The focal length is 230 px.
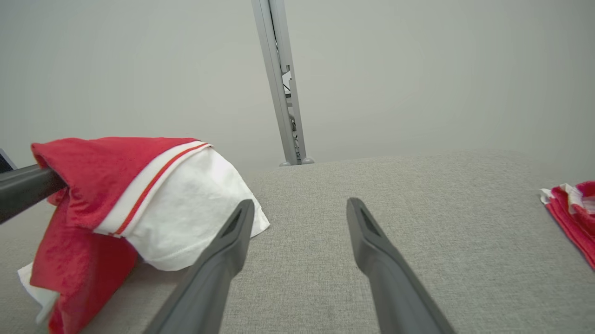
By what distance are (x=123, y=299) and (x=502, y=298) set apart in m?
0.307

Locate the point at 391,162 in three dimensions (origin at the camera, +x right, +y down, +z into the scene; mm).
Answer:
(150, -6, 363)

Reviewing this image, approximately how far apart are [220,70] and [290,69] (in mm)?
175

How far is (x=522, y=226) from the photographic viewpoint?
0.701 feet

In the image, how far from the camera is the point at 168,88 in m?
0.600

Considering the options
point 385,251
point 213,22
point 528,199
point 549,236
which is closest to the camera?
point 385,251

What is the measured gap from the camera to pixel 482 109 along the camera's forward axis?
0.583 m

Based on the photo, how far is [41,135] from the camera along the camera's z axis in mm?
683

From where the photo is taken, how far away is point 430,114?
0.599 meters

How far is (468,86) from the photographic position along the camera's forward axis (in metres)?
0.558

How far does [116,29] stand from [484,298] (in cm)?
80.1

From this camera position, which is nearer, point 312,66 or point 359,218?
point 359,218

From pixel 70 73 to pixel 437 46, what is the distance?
3.053 feet

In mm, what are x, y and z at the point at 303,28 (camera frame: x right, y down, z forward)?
(17, -315, 521)

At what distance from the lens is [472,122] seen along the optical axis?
1.974 ft

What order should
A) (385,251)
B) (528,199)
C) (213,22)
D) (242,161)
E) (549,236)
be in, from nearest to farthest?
(385,251), (549,236), (528,199), (213,22), (242,161)

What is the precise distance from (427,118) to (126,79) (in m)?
0.799

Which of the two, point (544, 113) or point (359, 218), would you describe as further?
point (544, 113)

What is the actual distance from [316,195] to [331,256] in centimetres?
10.4

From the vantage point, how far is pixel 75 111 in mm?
641

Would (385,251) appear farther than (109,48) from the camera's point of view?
No

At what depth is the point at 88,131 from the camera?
671 mm

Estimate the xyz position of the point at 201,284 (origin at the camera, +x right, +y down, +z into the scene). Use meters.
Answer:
(-0.026, 0.033, 0.064)
